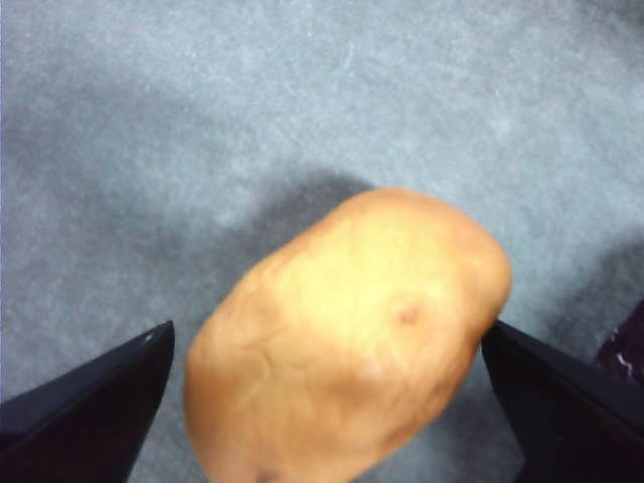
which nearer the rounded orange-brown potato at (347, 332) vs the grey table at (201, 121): the rounded orange-brown potato
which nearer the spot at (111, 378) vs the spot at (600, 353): the spot at (111, 378)
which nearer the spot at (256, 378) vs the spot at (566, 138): the spot at (256, 378)
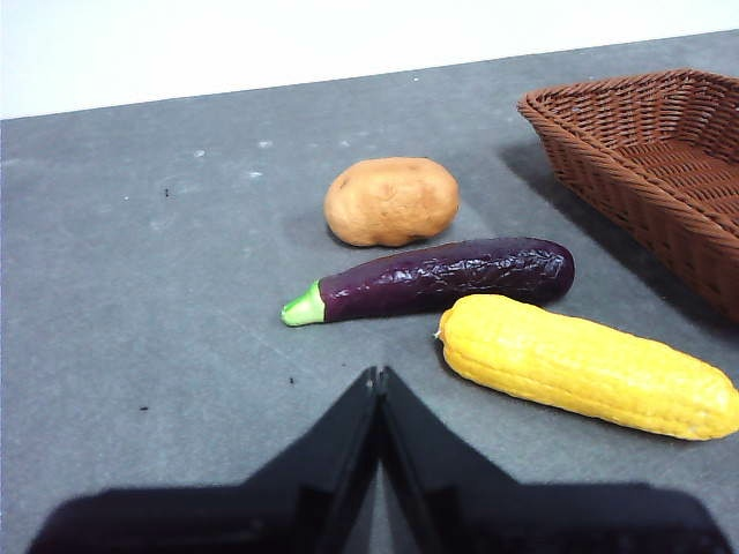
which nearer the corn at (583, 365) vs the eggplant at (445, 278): the corn
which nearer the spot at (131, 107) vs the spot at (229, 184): the spot at (229, 184)
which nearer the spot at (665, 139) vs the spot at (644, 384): the spot at (644, 384)
